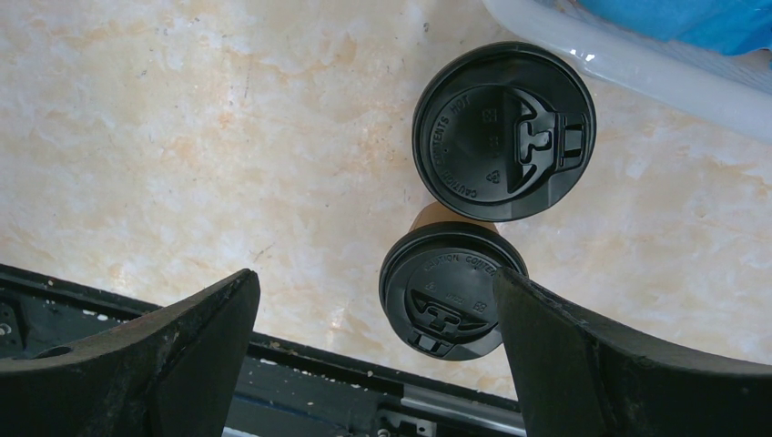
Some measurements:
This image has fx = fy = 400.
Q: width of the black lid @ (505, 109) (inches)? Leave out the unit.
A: 3.4
